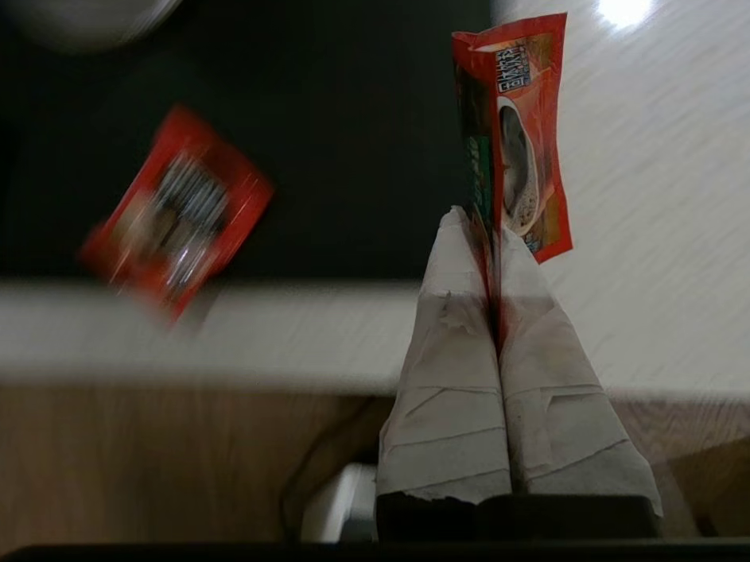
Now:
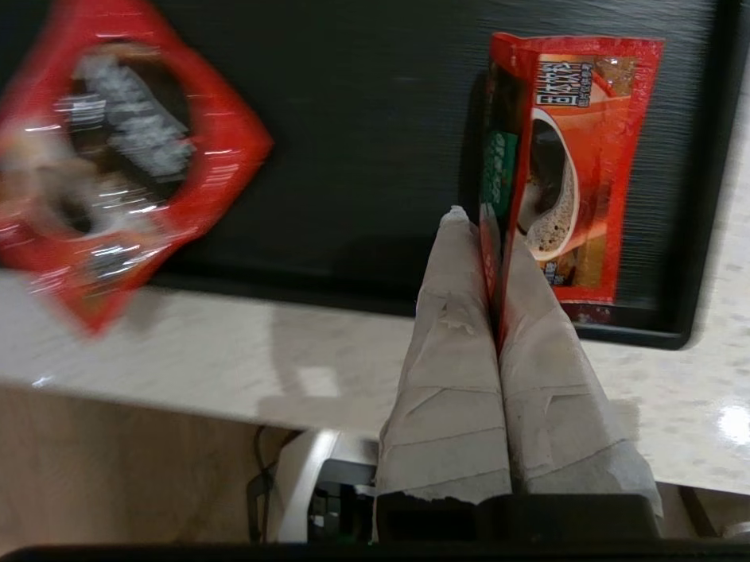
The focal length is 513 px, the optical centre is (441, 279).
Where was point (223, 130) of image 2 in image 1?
[244, 185]
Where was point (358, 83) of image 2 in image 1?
[320, 152]
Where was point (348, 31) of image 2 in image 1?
[312, 125]
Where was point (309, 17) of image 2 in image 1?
[290, 120]
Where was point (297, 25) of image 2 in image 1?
[284, 125]
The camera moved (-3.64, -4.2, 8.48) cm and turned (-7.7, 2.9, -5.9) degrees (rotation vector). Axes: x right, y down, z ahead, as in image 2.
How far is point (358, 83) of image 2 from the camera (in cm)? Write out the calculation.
Match in image 1: (320, 152)
Lens distortion: small
Without the rotation = (320, 152) rotated by (7.7, -2.9, 5.9) degrees = (304, 60)
Shift in x = 304 − 358 = -54 px
Pixels from centre = 304 − 441 = -137 px
Depth = (focal length × move right − pixels from centre × move ahead) / shift = (513 × (-3.64) − (-137) × 8.48) / (-54) = (-1867.32 − (-1161.76)) / (-54) = -705.56 / (-54) = 13.1 cm
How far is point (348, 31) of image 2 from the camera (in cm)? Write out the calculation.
Match in image 1: (312, 125)
Lens distortion: small
Without the rotation = (312, 125) rotated by (7.7, -2.9, 5.9) degrees = (298, 28)
Shift in x = 298 − 348 = -50 px
Pixels from centre = 298 − 441 = -143 px
Depth = (focal length × move right − pixels from centre × move ahead) / shift = (513 × (-3.64) − (-143) × 8.48) / (-50) = (-1867.32 − (-1212.64)) / (-50) = -654.68 / (-50) = 13.1 cm
